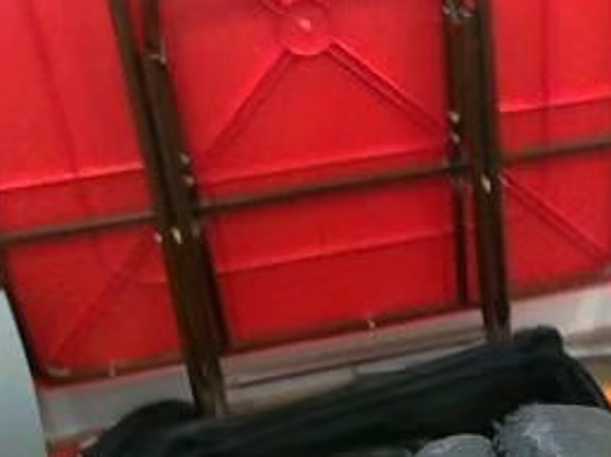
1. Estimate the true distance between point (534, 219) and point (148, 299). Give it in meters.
It comes to 0.54m.
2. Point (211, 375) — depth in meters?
Roughly 1.28m from the viewpoint.
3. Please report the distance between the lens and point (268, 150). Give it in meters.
Roughly 1.23m.
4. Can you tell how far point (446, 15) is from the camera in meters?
About 1.17m.
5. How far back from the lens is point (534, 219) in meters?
Roughly 1.33m from the viewpoint.
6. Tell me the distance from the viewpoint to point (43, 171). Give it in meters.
Somewhere near 1.21m.
